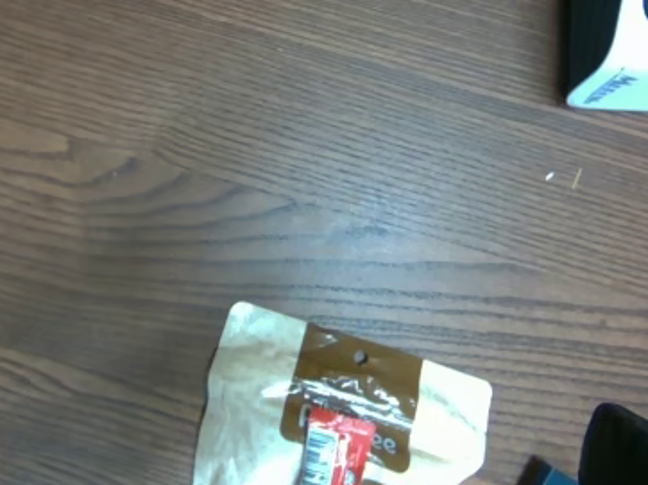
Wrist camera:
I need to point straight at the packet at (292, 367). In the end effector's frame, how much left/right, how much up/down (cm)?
right: 2 cm, down: 14 cm

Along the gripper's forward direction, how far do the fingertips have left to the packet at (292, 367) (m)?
0.19 m

